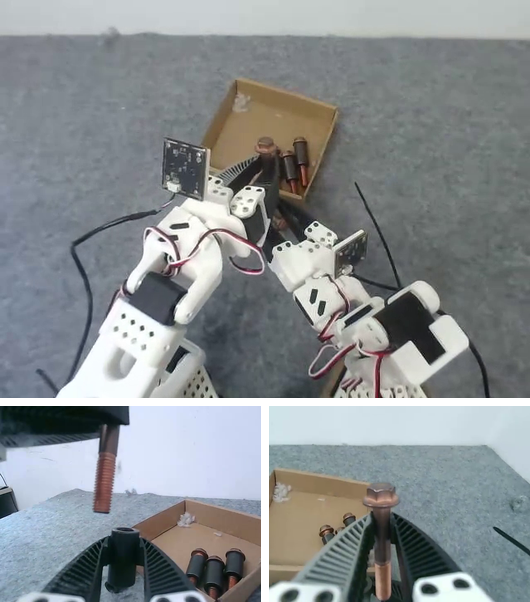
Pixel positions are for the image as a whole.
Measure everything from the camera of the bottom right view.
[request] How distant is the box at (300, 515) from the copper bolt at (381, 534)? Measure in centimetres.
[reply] about 23.6 centimetres
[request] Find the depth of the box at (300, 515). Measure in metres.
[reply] about 0.309 metres
